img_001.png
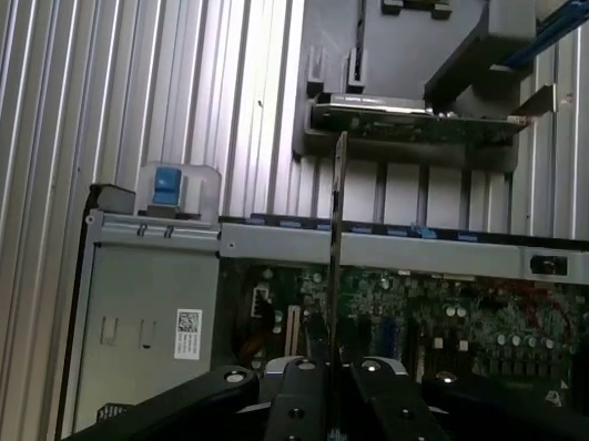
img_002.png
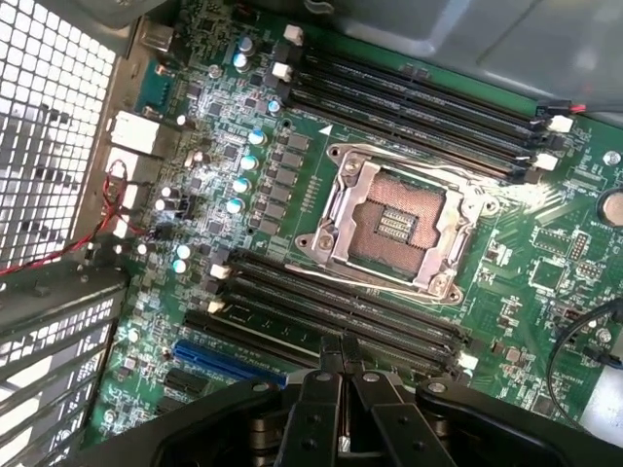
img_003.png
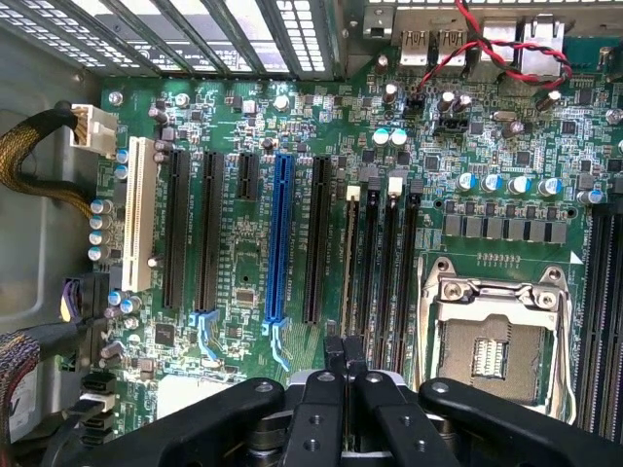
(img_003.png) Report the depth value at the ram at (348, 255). 206 millimeters from the camera.
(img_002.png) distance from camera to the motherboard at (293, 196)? 226 millimeters.
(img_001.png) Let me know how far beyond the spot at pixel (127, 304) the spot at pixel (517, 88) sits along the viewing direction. 171 millimeters, approximately.
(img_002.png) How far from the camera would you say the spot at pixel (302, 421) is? Estimated at 83 millimeters.
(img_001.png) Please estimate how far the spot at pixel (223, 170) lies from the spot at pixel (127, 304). It comes to 193 millimeters.
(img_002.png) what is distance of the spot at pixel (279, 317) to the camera About 228 millimeters.
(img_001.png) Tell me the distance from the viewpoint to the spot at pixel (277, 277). Looks like 376 millimeters.
